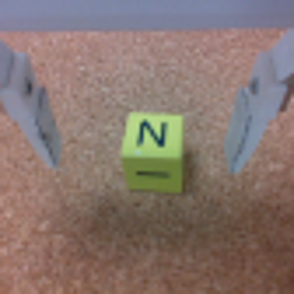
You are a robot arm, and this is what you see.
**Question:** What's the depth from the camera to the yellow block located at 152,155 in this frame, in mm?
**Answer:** Approximately 208 millimetres.

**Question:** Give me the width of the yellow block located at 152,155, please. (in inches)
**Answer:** 1.3 inches

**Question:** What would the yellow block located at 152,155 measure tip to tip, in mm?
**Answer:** Approximately 48 millimetres.

